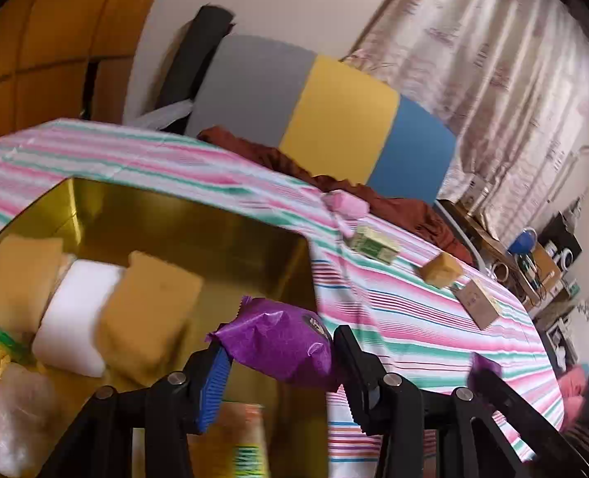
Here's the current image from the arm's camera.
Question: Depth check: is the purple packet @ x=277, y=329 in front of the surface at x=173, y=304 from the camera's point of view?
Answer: yes

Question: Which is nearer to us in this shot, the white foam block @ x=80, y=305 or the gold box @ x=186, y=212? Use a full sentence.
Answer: Between the white foam block @ x=80, y=305 and the gold box @ x=186, y=212, the lens is nearest to the white foam block.

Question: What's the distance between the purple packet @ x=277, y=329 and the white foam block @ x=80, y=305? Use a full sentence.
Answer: The purple packet @ x=277, y=329 and the white foam block @ x=80, y=305 are 15.0 cm apart.

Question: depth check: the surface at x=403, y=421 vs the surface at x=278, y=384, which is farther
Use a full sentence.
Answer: Between the surface at x=403, y=421 and the surface at x=278, y=384, the more distant from the lens is the surface at x=278, y=384.

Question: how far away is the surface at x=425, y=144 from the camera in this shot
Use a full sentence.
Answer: The camera sees the surface at x=425, y=144 at a depth of 96.9 cm.

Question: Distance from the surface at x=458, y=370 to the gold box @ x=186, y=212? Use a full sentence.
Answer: The vector from the gold box @ x=186, y=212 to the surface at x=458, y=370 has a length of 38.1 cm.

